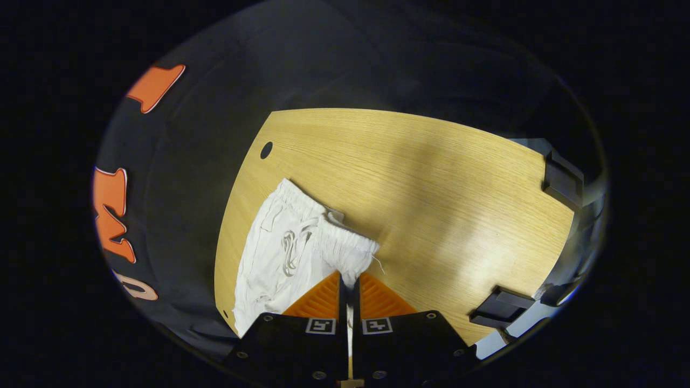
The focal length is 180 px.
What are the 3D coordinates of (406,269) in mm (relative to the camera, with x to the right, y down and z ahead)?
(70, 93, 175)

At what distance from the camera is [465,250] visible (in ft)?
0.48

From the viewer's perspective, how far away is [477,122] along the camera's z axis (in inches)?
19.92

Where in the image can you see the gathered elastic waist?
[350,242]

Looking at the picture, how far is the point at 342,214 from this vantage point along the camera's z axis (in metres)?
0.23

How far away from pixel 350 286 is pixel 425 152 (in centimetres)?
19.0

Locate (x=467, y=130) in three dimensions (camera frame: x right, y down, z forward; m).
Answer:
(0.158, -0.100, 0.166)

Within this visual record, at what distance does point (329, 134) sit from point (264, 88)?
0.32m

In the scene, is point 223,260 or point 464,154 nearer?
point 464,154

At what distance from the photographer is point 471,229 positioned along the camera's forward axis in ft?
0.48

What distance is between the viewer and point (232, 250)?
405 mm

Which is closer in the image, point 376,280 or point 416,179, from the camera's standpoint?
point 376,280

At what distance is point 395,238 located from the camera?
0.631 feet

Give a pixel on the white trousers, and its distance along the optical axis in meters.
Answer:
[280, 253], 0.274 meters

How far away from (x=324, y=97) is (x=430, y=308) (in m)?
0.67

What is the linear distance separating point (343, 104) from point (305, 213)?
474 mm

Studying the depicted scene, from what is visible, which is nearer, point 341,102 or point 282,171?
point 282,171

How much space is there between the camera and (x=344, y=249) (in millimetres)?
148

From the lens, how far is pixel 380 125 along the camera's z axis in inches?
9.47
